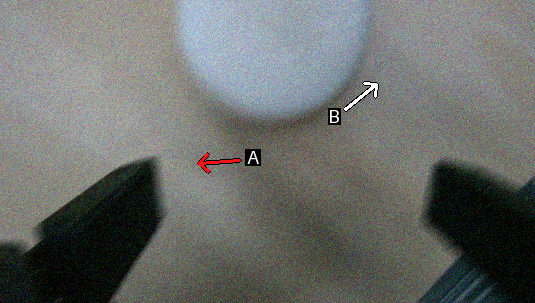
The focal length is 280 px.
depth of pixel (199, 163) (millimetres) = 126
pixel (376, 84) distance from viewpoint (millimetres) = 117
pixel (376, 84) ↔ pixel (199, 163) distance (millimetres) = 85
